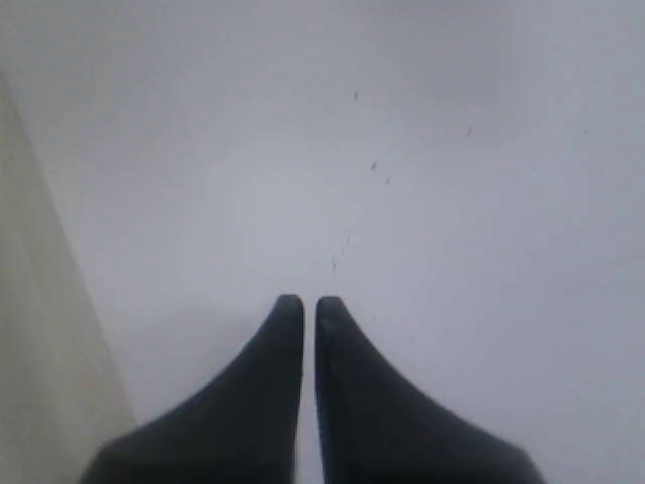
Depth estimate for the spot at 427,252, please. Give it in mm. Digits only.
746

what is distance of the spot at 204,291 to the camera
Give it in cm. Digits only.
70.1

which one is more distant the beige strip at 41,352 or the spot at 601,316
spot at 601,316

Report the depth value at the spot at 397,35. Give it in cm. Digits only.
71.6

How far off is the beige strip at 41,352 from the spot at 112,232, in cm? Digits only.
21.7

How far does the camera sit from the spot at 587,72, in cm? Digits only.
76.1

